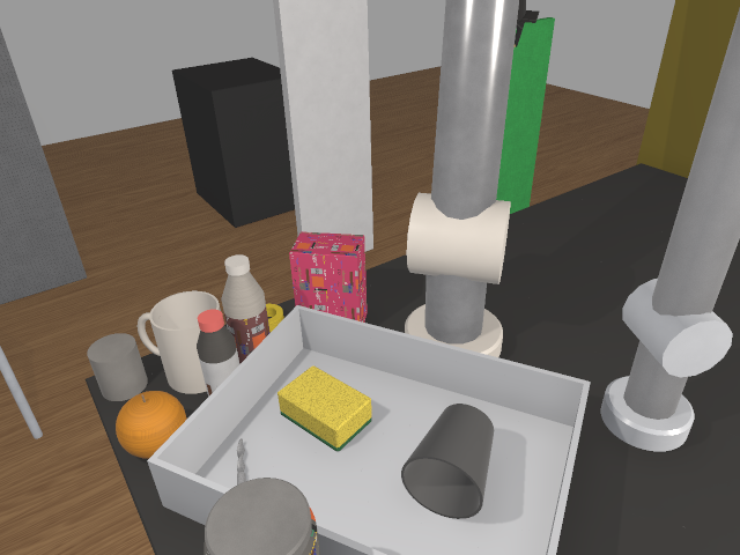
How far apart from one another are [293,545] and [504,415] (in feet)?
1.24

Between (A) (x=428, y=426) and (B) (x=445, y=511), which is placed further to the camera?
(A) (x=428, y=426)

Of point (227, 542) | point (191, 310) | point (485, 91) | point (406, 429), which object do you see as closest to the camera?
point (227, 542)

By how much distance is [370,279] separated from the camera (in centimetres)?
100.8

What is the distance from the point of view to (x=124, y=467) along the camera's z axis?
0.68m

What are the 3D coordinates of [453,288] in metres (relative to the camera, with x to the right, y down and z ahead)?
(0.110, 0.014, 0.748)

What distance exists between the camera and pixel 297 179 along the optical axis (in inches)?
98.11

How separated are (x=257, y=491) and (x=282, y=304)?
19.75 inches

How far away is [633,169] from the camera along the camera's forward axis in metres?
1.39

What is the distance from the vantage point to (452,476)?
2.093 ft

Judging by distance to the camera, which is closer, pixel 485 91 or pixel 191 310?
pixel 485 91

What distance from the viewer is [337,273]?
81.4cm

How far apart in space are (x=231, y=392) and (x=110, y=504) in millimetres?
1284

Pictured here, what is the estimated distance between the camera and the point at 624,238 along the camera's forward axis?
110.6cm

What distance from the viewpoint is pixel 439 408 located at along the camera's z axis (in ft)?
2.42

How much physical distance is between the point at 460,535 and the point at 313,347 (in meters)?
0.35

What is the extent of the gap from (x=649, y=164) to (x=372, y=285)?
852 mm

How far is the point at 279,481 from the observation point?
476 millimetres

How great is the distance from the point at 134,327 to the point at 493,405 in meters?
2.04

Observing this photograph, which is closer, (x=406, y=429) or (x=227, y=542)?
(x=227, y=542)

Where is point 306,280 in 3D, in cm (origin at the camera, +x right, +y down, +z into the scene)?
(-9.1, 0.4, 82.8)

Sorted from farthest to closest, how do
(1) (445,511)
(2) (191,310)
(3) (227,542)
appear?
(2) (191,310) > (1) (445,511) > (3) (227,542)

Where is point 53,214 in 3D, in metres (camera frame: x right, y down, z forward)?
(-1.415, -0.282, 2.557)
